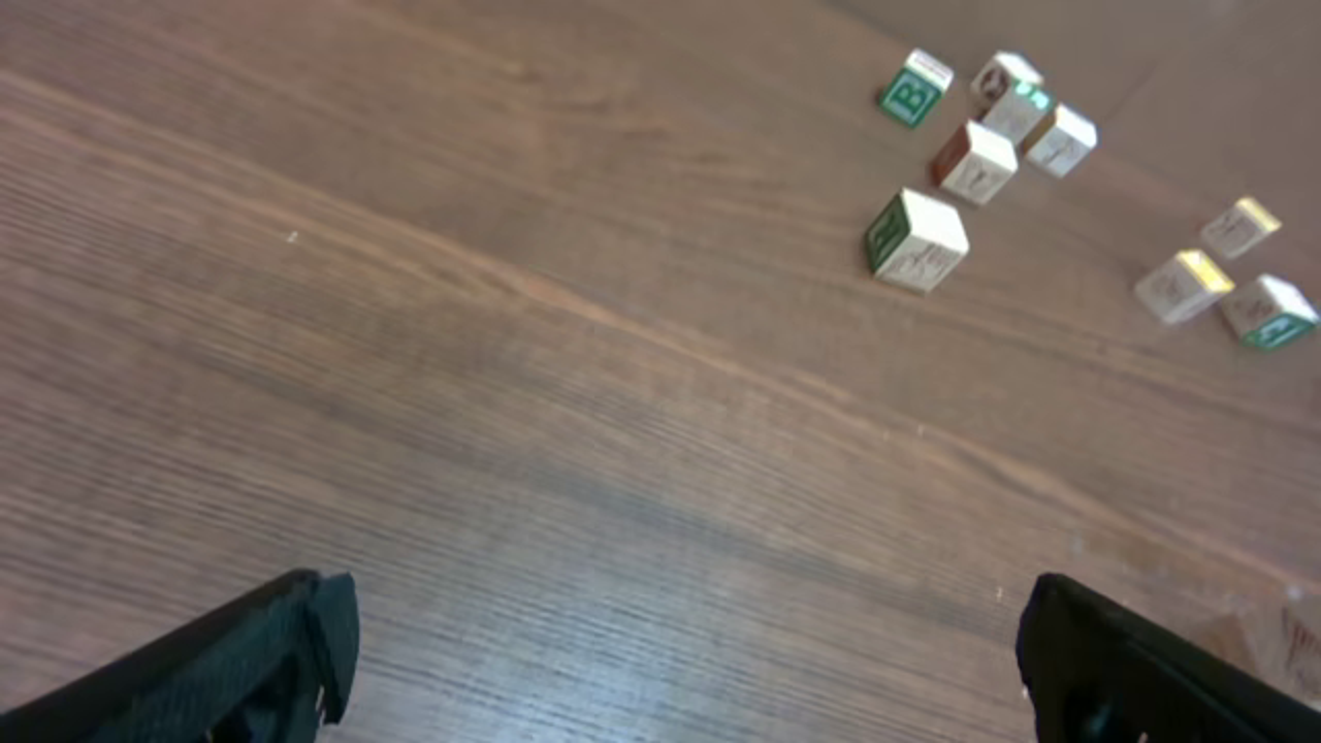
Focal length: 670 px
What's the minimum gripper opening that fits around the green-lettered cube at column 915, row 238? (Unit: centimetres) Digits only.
4.6
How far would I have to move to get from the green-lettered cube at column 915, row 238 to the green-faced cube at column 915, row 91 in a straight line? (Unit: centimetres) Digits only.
16.9
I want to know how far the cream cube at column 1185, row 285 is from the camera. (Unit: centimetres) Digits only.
38.3
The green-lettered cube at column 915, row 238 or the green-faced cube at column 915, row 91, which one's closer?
green-lettered cube
